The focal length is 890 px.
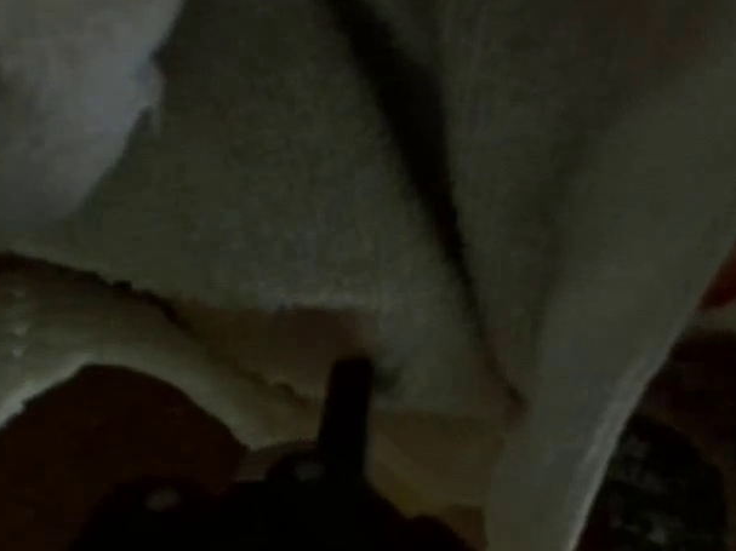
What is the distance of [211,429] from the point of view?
21.6 cm

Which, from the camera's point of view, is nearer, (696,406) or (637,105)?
(637,105)

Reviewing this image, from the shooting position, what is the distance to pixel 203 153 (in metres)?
0.127

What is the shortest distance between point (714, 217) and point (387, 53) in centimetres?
4.8

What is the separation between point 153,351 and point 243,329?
0.73 inches

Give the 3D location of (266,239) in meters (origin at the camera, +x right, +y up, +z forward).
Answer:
(-0.015, 0.005, 0.133)

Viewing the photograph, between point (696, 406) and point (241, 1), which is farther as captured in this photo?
point (696, 406)

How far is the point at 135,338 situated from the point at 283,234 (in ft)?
0.158

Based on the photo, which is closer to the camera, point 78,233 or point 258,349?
point 78,233

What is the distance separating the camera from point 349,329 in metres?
0.149

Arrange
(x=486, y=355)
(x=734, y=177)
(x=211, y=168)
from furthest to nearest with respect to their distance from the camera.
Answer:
(x=486, y=355)
(x=211, y=168)
(x=734, y=177)

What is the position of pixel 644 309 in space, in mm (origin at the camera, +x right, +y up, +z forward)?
(38, -5, 122)

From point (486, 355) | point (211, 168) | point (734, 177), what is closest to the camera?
point (734, 177)

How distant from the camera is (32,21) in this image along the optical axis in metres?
0.093

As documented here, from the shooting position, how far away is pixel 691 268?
0.376 feet

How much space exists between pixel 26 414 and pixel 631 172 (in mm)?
167

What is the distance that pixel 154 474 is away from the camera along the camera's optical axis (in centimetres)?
23.3

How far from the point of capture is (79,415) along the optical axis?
0.219 meters

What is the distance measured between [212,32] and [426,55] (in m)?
0.028

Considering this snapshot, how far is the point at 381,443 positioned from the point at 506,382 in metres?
0.036

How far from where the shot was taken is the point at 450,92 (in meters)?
0.119

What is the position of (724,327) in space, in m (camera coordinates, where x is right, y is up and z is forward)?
(0.061, -0.009, 0.150)

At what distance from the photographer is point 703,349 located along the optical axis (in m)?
0.156
